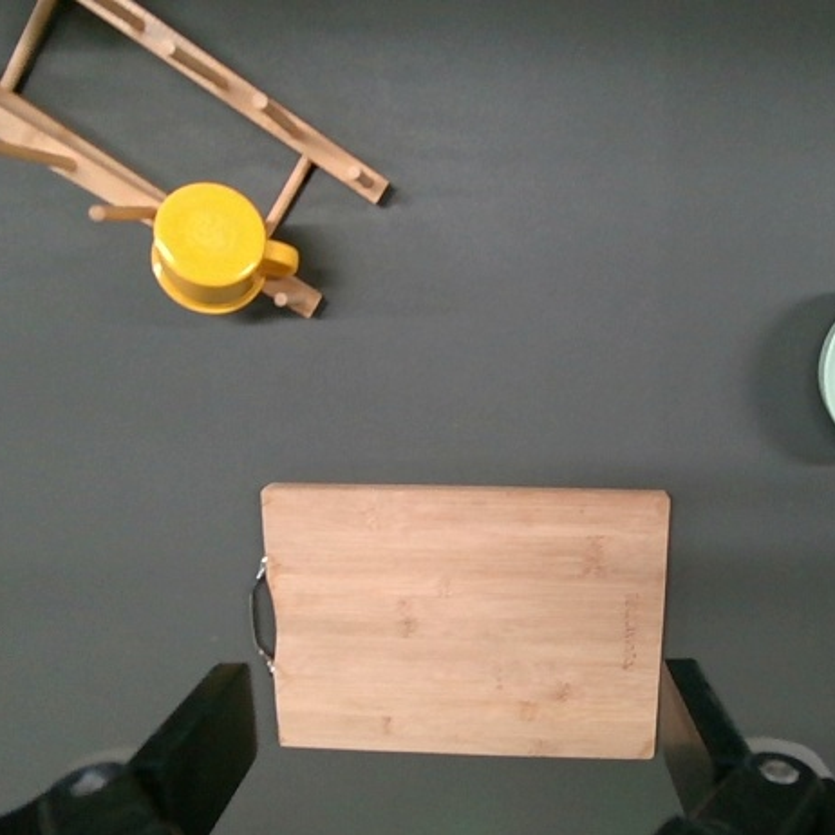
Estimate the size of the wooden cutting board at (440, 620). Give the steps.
Actual span ≈ 32.5 cm
Edge pixels: (274, 617), (661, 625)
Span in pixels = √((661 − 274)² + (625 − 617)²) = 387 px
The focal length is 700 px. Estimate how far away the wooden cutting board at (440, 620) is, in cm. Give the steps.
Distance from the camera = focal length × actual span ÷ span in pixels = 700 × 32.5 ÷ 387 = 58.8 cm
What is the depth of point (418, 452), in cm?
57.1
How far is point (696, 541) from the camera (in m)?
0.576
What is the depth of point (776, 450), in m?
0.559
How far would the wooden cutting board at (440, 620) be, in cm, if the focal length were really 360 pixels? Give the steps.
Distance from the camera = focal length × actual span ÷ span in pixels = 360 × 32.5 ÷ 387 = 30.2 cm
